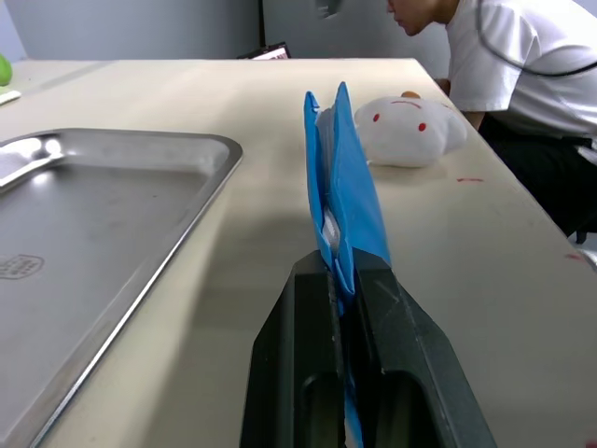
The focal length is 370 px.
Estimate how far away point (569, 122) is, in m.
0.825
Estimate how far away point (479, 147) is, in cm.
32.6
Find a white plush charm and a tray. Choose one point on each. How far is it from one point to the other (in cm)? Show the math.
White plush charm: pixel (407, 131), depth ≈ 27.7 cm
Tray: pixel (100, 205), depth ≈ 26.4 cm
Offset across the image ≈ 23.3 cm
Depth offset = 27.7 - 26.4 = 1.3 cm
Total distance = √(offset across the image² + depth offset²) = √(23.3² + 1.3²) = 23.3 cm
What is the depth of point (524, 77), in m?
0.811
